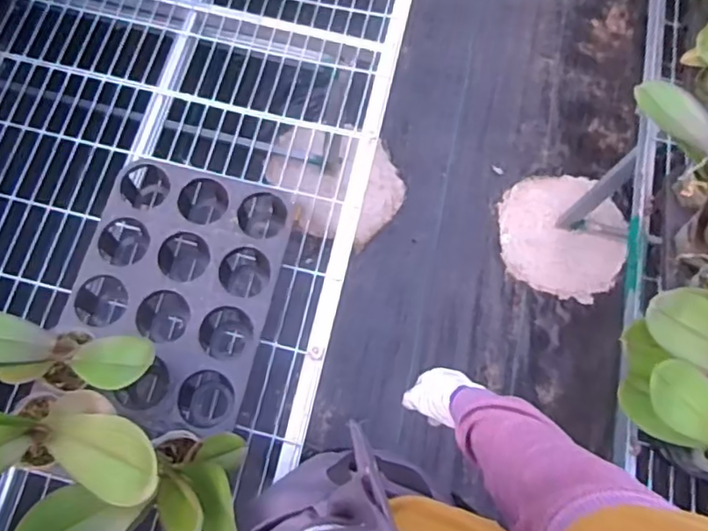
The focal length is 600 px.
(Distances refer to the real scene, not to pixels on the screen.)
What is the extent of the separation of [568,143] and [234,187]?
1.142 meters

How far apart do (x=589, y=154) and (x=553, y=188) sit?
16.5cm

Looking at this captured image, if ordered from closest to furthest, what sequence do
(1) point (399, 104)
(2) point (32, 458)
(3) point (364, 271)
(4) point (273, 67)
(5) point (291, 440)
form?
(2) point (32, 458)
(5) point (291, 440)
(4) point (273, 67)
(3) point (364, 271)
(1) point (399, 104)

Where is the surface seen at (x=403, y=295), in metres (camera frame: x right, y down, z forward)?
(0.121, 0.075, 1.543)

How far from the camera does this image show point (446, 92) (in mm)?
1750

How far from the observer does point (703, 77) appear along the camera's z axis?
3.429ft

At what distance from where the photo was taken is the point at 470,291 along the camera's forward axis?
1.567m

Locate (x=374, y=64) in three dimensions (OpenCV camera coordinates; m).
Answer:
(0.035, -0.366, 1.101)

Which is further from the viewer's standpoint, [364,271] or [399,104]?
[399,104]

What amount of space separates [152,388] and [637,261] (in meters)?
0.781

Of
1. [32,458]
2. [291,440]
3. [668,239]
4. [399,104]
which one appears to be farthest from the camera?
[399,104]

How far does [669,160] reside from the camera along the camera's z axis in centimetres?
111.1

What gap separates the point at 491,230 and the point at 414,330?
341 mm

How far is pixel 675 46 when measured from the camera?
1181mm

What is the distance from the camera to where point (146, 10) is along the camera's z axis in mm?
1095

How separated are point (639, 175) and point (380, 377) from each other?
0.722 meters

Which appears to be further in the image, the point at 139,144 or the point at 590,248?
the point at 590,248

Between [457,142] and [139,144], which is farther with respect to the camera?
[457,142]

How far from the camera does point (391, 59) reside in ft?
3.631

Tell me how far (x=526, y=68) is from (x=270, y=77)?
1.012m

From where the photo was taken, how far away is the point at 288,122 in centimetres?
104.7

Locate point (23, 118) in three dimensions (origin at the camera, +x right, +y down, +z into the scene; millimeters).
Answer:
(-577, -257, 996)

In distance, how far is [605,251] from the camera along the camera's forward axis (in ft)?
5.237
